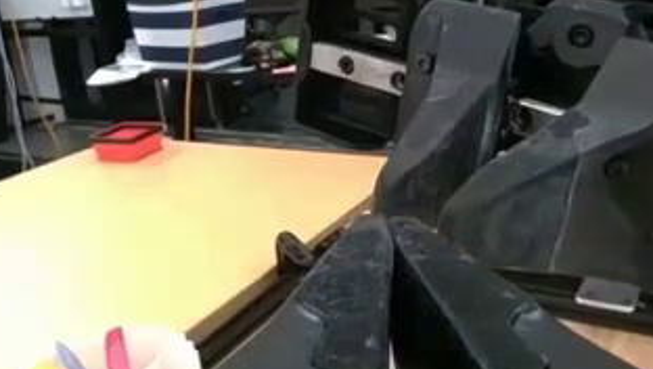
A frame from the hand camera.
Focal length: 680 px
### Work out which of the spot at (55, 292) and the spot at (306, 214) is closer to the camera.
the spot at (55, 292)

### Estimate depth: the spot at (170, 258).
0.863 m

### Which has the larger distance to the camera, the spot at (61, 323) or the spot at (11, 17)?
the spot at (11, 17)

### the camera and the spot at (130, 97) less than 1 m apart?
no

